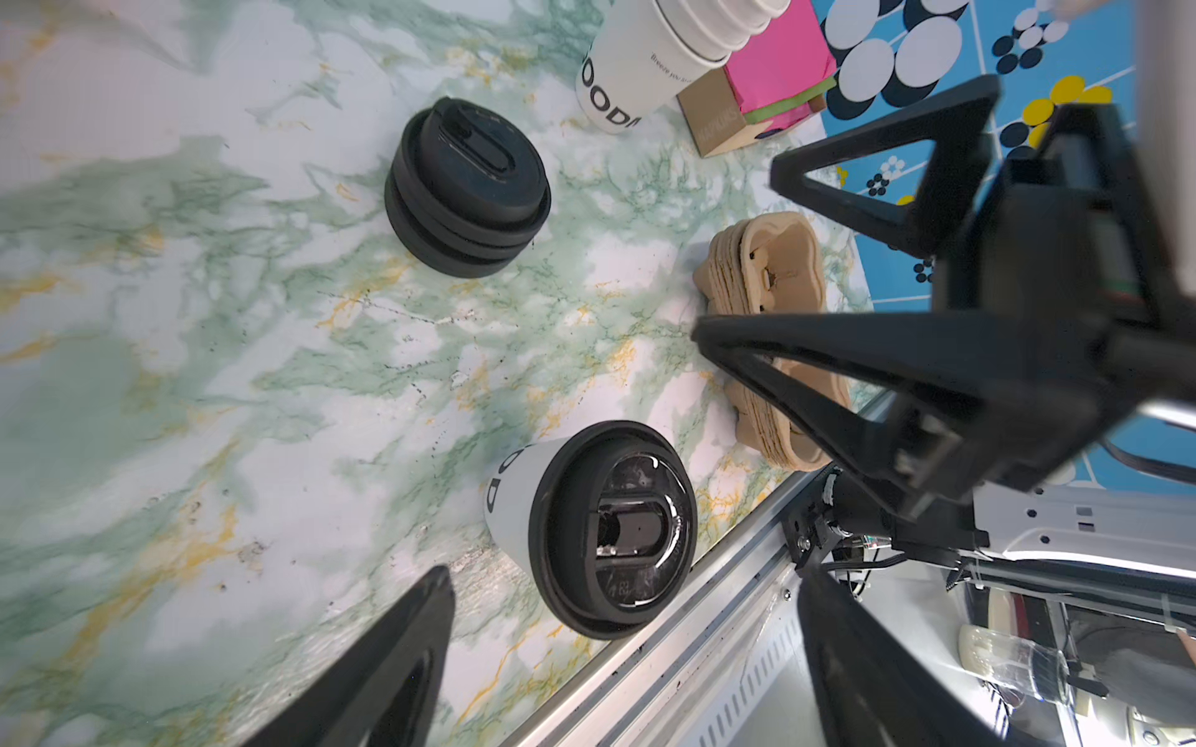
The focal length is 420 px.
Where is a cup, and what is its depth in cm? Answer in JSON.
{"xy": [592, 504], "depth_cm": 16.8}
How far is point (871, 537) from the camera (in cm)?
43.3
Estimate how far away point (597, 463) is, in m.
0.180
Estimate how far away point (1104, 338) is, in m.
0.085
